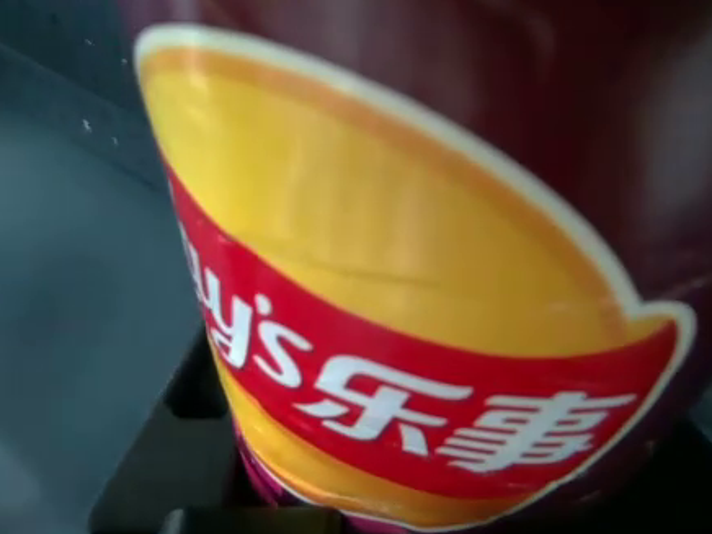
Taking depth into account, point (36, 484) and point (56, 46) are 0.28 m apart.
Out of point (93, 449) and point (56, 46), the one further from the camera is point (56, 46).
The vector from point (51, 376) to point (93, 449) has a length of 0.05 m.
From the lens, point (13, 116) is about 0.42 m away.
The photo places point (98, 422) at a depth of 0.27 m.
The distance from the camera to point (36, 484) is 0.25 m.
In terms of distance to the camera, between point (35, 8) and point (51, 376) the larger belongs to point (35, 8).
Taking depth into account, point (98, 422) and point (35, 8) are 0.27 m apart.
